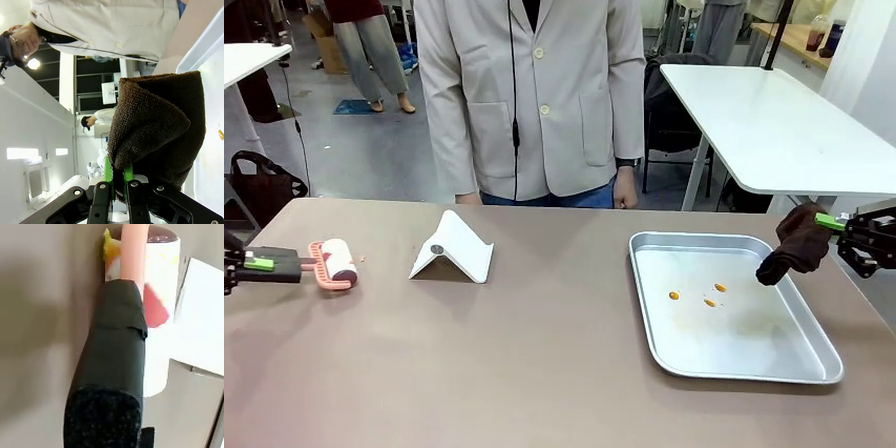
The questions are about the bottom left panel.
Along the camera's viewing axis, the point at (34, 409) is 21.1 cm out.
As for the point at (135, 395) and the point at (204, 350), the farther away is the point at (204, 350).
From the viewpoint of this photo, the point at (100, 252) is 23.3 cm away.
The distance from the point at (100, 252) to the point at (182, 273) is 15.3 cm.
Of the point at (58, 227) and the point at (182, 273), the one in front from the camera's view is the point at (58, 227).
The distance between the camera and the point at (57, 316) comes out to 21.1 cm.
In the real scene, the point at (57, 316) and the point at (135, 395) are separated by 12.7 cm, point to point.
